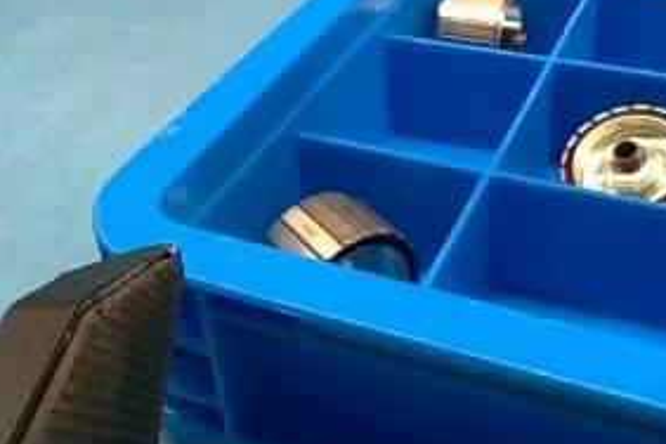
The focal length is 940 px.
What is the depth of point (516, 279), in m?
0.234
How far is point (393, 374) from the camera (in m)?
0.164
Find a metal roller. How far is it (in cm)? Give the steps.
Location: (331, 225)
Opposite edges: (282, 215), (411, 247)
Size in the image = √((411 − 282)² + (247 − 215)²) = 133 px
Physical size ≈ 2.9 cm
Depth = focal length × physical size / size in the image = 940 × 2.9 / 133 = 20.5 cm
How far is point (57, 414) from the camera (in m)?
0.071
